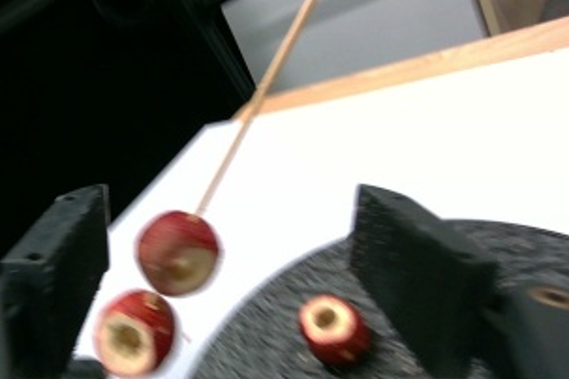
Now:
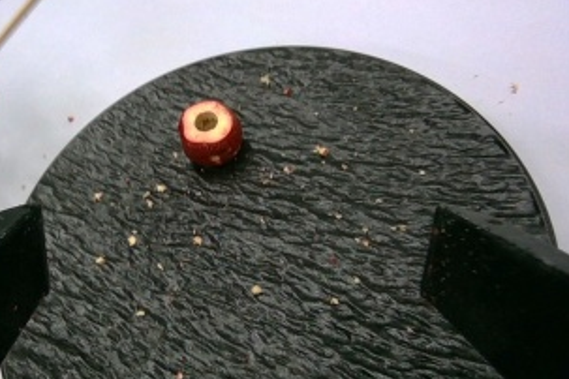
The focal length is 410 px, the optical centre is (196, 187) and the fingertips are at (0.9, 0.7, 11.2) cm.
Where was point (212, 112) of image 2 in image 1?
[329, 308]
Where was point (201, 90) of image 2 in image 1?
[311, 287]
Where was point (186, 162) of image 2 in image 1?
[317, 363]
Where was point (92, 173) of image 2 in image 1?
out of view
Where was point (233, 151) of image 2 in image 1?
[363, 344]
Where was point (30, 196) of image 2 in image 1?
out of view
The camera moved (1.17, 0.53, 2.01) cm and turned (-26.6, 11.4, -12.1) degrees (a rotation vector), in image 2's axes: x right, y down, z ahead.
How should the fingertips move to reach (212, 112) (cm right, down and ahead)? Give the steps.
Match in image 1: (329, 308)
Lens distortion: small
With the camera's turn undone = (329, 308) rotated by (26.6, -11.4, 12.1) degrees = (233, 128)
Parallax in x = 233 - 212 = 21 px
Pixels from centre = 233 - 196 = 37 px
Depth = (focal length · move right - pixels from centre · move ahead) / parallax = (410 · 1.17 - 37 · 2.01) / 21 = (479.7 - 74.37) / 21 = 405.33 / 21 = 19.3 cm
Right of the camera = (x - centre x) · depth / focal length = (212 - 196) · 19.3 / 410 = 0.8 cm
Down from the camera = (y - centre y) · depth / focal length = (112 - 187) · 19.3 / 410 = -3.5 cm
From the fingertips = (right, down, depth) - fingertips = (0.8, -3.5, 19.3) - (0.9, 0.7, 11.2) = (-0.1, -4.2, 8.1) cm
Between the fingers? no
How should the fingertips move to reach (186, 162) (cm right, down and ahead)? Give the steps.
Match in image 1: (317, 363)
Lens distortion: small
With the camera's turn undone = (317, 363) rotated by (26.6, -11.4, 12.1) degrees = (209, 172)
Parallax in x = 209 - 186 = 23 px
Pixels from centre = 209 - 196 = 13 px
Depth = (focal length · move right - pixels from centre · move ahead) / parallax = (410 · 1.17 - 13 · 2.01) / 23 = (479.7 - 26.13) / 23 = 453.57 / 23 = 19.7 cm
Right of the camera = (x - centre x) · depth / focal length = (186 - 196) · 19.7 / 410 = -0.5 cm
Down from the camera = (y - centre y) · depth / focal length = (162 - 187) · 19.7 / 410 = -1.2 cm
From the fingertips = (right, down, depth) - fingertips = (-0.5, -1.2, 19.7) - (0.9, 0.7, 11.2) = (-1.4, -1.9, 8.5) cm
Between the fingers? no
